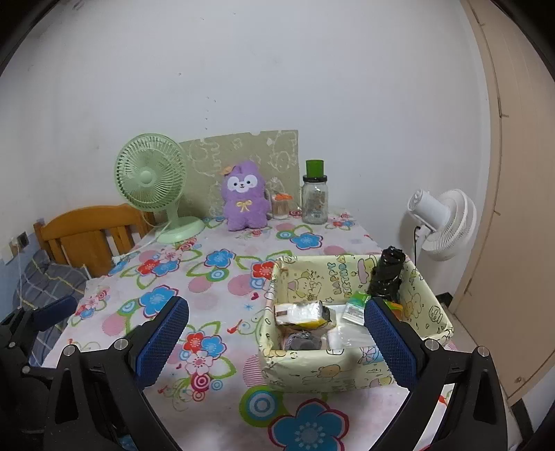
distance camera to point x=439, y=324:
16 cm
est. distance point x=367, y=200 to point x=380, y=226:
13 cm
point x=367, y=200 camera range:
75 cm
